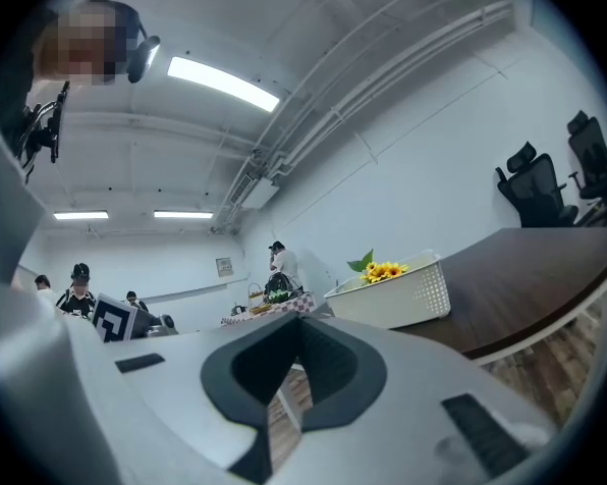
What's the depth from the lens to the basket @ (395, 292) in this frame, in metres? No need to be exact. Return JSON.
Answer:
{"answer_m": 0.3}
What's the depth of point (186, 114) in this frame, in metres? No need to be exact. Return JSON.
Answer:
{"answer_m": 1.5}
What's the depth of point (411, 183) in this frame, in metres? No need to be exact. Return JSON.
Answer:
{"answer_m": 1.6}
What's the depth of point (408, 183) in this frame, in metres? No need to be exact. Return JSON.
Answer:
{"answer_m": 1.6}
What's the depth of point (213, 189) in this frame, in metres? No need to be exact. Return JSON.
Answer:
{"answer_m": 3.1}
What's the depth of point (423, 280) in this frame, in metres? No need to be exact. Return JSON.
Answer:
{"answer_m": 0.3}
